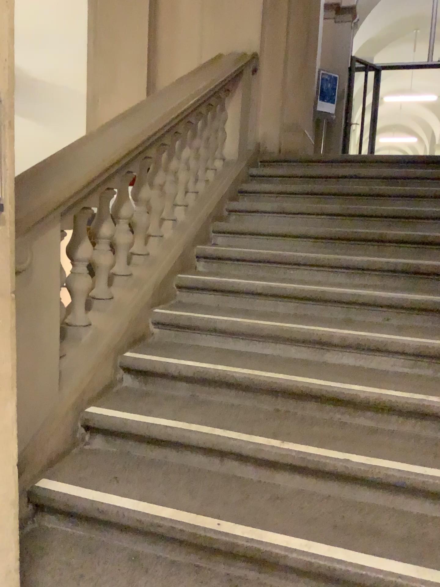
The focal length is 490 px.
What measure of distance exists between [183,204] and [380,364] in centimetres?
170

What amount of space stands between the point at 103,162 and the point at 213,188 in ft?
5.51

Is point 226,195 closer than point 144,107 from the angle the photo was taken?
No

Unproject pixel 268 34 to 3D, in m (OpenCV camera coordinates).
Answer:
(0.43, -2.35, 4.46)

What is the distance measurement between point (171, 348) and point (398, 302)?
119 cm

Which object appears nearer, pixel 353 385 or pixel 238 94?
pixel 353 385

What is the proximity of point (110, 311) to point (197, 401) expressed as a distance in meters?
0.62

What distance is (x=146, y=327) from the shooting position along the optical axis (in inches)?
101

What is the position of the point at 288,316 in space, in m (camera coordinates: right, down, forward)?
(0.35, 0.13, 2.54)

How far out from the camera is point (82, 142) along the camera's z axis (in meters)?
2.39

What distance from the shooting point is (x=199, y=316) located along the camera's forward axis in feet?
8.44

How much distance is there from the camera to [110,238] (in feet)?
8.03

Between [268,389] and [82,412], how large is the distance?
2.61 feet

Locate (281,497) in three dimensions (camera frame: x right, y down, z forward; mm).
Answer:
(216, 730, 1732)

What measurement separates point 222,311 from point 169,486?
1.06 metres

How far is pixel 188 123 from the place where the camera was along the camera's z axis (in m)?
3.16

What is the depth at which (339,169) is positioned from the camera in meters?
4.10

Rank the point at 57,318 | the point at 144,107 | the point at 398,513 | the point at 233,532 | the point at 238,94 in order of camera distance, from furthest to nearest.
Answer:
the point at 238,94 > the point at 144,107 > the point at 57,318 > the point at 398,513 > the point at 233,532

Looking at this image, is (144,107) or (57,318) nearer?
(57,318)

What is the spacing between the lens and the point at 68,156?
87.5 inches

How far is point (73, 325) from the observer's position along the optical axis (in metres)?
2.26

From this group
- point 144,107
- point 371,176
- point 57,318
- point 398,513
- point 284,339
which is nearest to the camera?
point 398,513

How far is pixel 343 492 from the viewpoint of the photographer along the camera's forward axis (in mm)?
1754
